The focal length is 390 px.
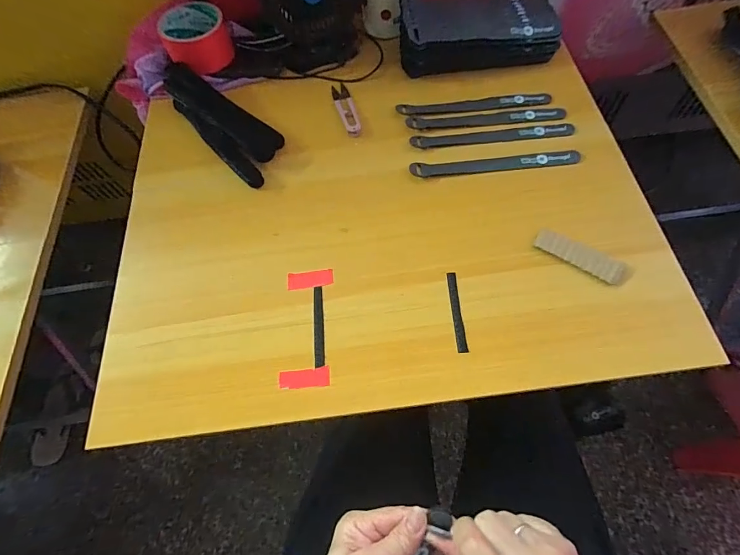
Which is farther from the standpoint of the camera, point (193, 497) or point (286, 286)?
point (193, 497)

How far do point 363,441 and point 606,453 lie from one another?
631mm

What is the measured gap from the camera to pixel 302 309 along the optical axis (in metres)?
0.410

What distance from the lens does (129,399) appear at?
1.276ft

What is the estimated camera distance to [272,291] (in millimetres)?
426

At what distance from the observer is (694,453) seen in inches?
31.80

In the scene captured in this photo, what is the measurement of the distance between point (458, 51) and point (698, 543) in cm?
100.2

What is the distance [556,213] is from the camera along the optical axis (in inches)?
16.87

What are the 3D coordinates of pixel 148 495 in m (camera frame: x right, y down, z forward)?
(-0.493, 0.486, 0.878)

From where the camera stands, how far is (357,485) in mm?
481

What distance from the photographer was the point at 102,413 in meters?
0.381

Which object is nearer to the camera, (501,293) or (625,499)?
(501,293)

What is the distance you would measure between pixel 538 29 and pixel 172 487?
1.091 m

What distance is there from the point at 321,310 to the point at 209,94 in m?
0.336

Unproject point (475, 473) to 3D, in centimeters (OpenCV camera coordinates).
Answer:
(13.1, 24.1, 47.8)

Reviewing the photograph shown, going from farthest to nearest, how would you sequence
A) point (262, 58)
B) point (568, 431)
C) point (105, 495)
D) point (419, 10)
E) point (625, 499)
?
point (105, 495) > point (625, 499) > point (262, 58) > point (419, 10) > point (568, 431)

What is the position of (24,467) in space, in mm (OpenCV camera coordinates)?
(-796, 439, 913)

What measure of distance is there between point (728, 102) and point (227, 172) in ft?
2.174

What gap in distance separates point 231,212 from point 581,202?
1.318 feet

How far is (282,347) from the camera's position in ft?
1.310

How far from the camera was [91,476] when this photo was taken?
2.984ft

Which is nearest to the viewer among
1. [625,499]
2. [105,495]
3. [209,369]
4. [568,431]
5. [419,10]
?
[209,369]

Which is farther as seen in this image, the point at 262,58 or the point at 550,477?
the point at 262,58
